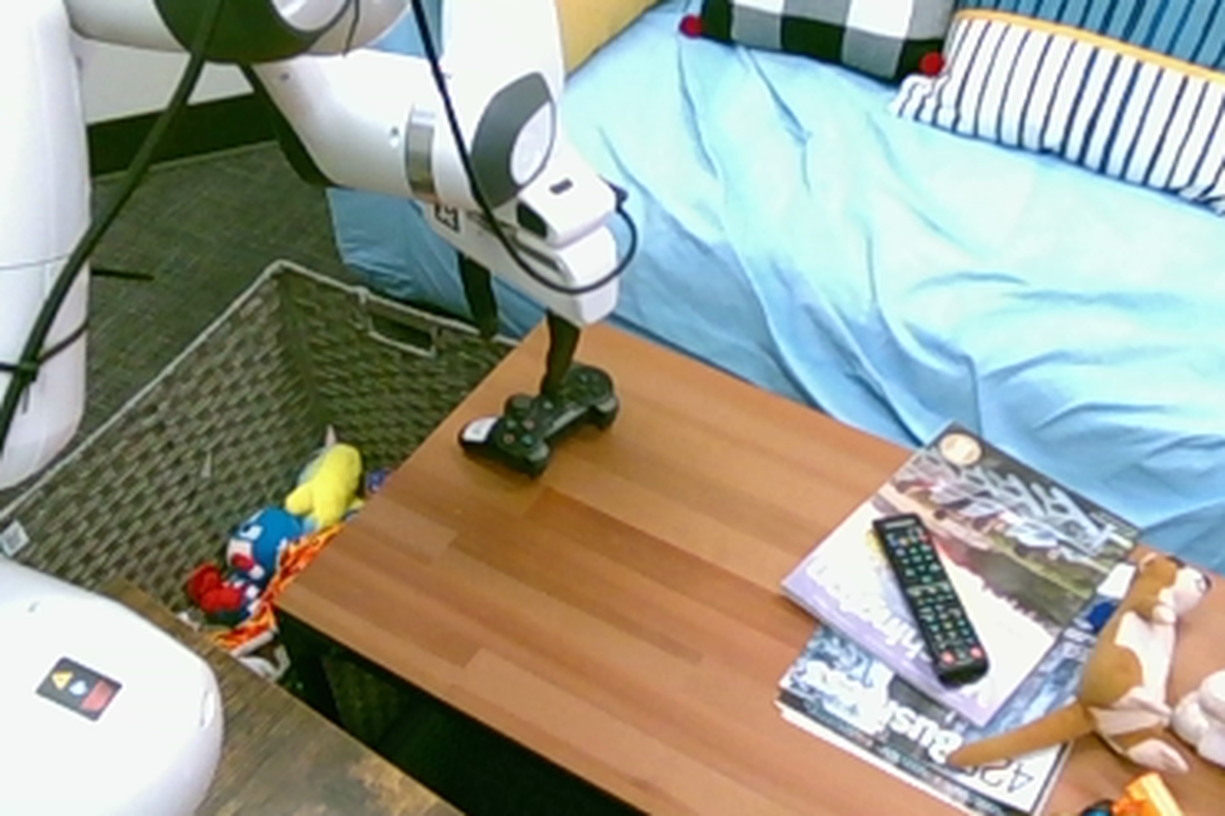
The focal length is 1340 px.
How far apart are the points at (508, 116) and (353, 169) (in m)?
0.115
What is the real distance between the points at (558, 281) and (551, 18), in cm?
20.3
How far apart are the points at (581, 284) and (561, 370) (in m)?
0.139
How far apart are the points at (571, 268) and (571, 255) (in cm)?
1.1
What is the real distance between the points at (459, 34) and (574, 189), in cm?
15.4
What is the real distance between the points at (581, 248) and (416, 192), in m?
0.149
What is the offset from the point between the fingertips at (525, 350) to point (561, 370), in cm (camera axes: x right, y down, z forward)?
3.3, 1.9, -3.2
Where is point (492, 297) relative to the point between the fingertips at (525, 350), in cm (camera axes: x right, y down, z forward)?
-2.8, -4.6, -0.7
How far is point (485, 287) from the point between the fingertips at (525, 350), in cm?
6.5
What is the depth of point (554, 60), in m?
0.967
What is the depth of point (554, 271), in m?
1.049
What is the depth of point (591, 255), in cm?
102.4
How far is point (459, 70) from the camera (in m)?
0.902
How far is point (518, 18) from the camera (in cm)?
91.9
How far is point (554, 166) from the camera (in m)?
1.019
